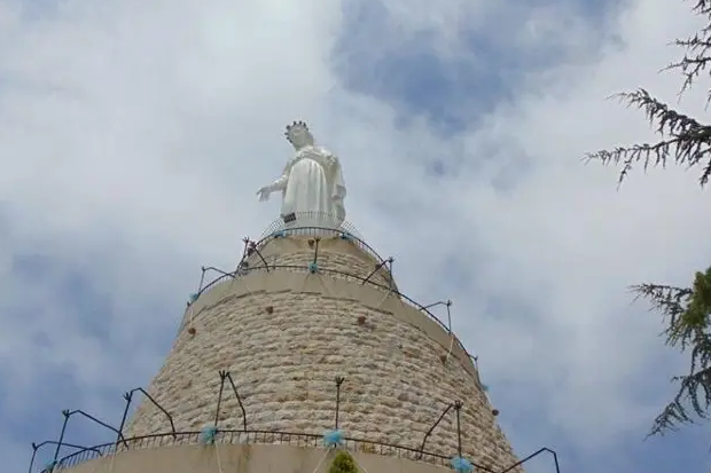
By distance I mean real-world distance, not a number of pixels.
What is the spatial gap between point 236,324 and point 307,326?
4.57ft

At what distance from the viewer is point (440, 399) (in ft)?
41.8

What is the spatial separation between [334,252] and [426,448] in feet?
21.8

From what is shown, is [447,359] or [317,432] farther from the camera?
[447,359]

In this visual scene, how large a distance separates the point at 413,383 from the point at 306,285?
301 centimetres

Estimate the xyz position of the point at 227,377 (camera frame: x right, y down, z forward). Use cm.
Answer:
(-196, 216, 1210)

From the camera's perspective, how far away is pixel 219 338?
45.4ft

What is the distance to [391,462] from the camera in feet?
28.9

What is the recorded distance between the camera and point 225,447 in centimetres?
880

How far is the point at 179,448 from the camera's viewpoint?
8983 millimetres

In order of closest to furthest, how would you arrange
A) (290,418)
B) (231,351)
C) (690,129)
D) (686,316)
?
1. (686,316)
2. (690,129)
3. (290,418)
4. (231,351)

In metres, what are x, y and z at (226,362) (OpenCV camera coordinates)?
(-2.11, 2.06, 12.90)

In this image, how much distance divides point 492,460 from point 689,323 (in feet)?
22.9

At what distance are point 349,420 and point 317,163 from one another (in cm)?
1089

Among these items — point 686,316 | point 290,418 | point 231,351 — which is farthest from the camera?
point 231,351

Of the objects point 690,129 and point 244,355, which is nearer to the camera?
point 690,129

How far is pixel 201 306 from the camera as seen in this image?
15433 mm

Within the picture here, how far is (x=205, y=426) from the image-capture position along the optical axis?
11.3 meters

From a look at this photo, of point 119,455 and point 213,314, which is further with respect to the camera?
point 213,314

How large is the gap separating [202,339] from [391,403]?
13.2 feet

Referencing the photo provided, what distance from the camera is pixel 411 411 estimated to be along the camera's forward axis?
1200 cm

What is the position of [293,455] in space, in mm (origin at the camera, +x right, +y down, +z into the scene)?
(-688, 2409, 8654)

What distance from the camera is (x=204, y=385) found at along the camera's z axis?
12.6 meters
